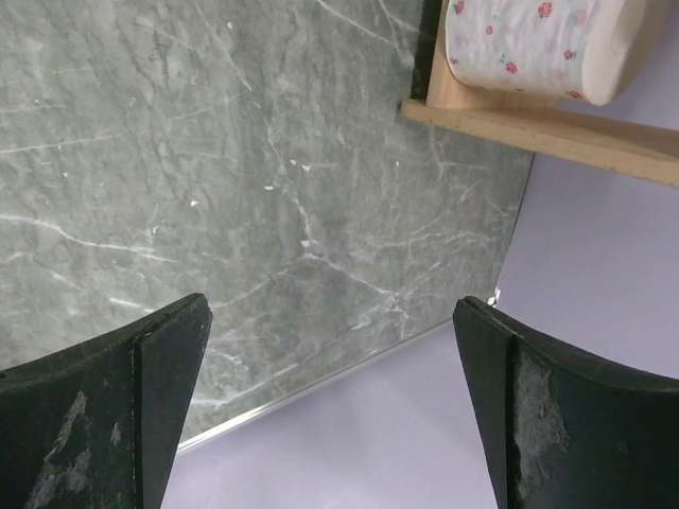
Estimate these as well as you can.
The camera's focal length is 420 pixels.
<question>Would you need to slide right to line up with the rose-print roll @ (580, 50)?</question>
<answer>yes</answer>
<question>Checking: how far is the rose-print roll @ (580, 50) from my camera right now? In centimetres, please. Roughly is fine. Digits only.</question>
<answer>26</answer>
